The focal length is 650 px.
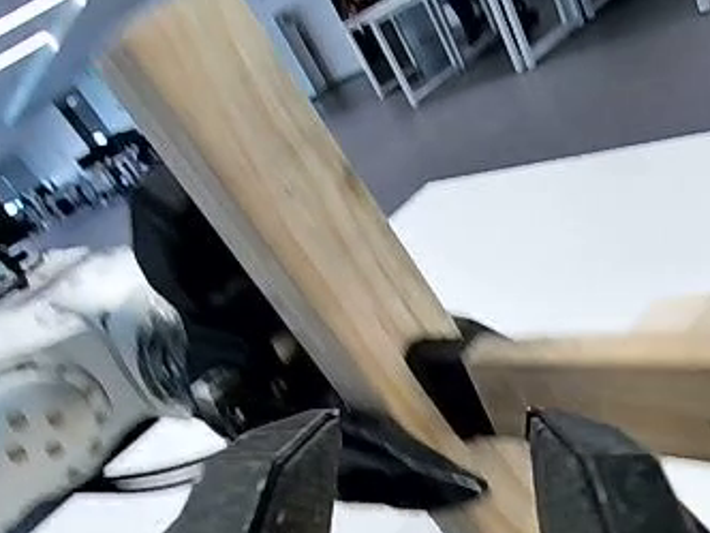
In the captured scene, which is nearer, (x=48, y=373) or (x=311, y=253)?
(x=311, y=253)

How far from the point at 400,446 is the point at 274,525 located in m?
0.099

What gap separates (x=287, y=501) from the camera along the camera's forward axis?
72mm

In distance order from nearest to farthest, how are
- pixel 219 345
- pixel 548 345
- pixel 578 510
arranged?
pixel 578 510 → pixel 548 345 → pixel 219 345

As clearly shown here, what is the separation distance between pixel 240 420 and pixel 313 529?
129 millimetres

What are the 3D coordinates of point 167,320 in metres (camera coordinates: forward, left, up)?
(0.234, 0.064, -0.019)

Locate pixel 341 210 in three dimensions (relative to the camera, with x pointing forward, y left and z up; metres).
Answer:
(0.167, 0.003, 0.013)

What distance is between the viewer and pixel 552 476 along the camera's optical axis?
8.1 centimetres

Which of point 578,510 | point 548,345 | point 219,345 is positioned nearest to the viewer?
point 578,510

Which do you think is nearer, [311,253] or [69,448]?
[311,253]

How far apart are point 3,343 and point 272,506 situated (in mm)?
219

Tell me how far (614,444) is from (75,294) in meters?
0.229

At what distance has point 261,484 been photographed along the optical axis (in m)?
0.070

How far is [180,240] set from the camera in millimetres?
198

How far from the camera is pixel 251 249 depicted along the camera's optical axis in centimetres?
16.3

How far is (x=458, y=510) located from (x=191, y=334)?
0.329ft

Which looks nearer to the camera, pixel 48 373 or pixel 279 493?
pixel 279 493

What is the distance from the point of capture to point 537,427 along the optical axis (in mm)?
91

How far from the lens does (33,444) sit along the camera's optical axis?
0.817 feet

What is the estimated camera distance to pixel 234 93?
159 millimetres

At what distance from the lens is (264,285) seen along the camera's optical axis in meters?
0.169

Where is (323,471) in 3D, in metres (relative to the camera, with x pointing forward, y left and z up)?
(0.089, 0.005, -0.029)

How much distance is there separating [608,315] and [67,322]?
0.301 m
